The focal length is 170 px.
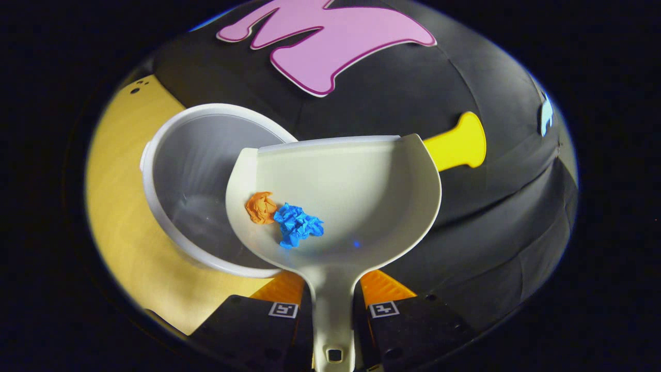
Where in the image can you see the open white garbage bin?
(186,170)

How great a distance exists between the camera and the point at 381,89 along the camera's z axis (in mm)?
225

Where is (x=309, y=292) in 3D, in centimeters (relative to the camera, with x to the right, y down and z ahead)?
(-1.4, 7.5, 8.8)

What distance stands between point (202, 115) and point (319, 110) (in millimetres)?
210

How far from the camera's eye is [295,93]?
25.3cm

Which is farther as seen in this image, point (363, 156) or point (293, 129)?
point (293, 129)

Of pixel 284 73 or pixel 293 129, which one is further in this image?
pixel 293 129

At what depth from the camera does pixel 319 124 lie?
0.301 meters

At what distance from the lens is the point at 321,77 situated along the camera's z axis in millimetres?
221

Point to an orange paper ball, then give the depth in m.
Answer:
(261, 206), 0.147 m

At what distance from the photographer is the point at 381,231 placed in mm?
138

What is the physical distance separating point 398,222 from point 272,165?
5.63 inches

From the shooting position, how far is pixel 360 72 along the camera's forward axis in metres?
0.207

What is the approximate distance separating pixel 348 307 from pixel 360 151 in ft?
0.504

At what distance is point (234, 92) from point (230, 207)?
0.318 metres

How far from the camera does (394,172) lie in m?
0.155

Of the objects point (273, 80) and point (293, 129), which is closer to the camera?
point (273, 80)

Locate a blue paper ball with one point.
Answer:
(298, 225)

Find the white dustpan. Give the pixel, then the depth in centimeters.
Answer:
(361, 181), 15.6 centimeters

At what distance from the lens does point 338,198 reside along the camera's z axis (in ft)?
0.507

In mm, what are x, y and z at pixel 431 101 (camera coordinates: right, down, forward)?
(182, -183, 217)
